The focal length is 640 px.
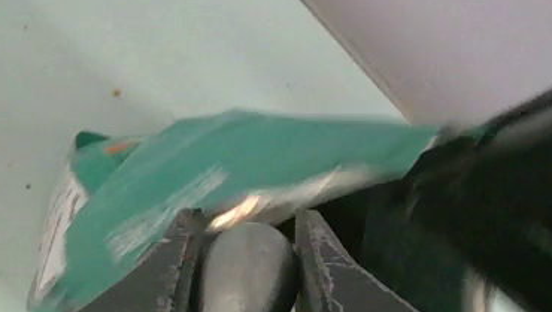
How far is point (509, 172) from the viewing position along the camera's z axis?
6.30 inches

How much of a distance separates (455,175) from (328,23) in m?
0.689

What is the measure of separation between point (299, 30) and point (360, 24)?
4.28 inches

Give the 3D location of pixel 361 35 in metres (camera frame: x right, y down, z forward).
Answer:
(0.107, -0.151, 0.805)

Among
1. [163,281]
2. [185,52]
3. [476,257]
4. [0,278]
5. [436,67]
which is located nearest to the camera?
[163,281]

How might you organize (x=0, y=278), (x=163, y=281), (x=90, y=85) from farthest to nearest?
(x=90, y=85)
(x=0, y=278)
(x=163, y=281)

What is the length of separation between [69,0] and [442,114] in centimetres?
43.5

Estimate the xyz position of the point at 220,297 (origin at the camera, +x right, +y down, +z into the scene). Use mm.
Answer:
(-10, 25, 113)

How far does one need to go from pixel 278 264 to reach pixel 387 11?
0.689 metres

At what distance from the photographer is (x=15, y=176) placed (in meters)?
0.496

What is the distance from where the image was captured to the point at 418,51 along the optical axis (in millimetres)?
757

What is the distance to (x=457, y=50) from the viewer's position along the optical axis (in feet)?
2.363

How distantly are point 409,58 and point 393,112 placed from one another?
9.5cm

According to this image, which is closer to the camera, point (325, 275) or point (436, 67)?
point (325, 275)

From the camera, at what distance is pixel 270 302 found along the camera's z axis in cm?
11.5

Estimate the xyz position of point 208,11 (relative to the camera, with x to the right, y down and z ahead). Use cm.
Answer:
(-7.4, -15.6, 69.1)

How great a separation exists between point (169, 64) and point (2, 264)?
25.6 cm

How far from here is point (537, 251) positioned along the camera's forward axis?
16.0cm

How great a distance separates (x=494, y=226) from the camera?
167mm

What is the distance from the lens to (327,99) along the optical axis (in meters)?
0.683

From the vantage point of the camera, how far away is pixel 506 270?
167 millimetres

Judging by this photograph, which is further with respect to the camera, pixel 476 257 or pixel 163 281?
pixel 476 257
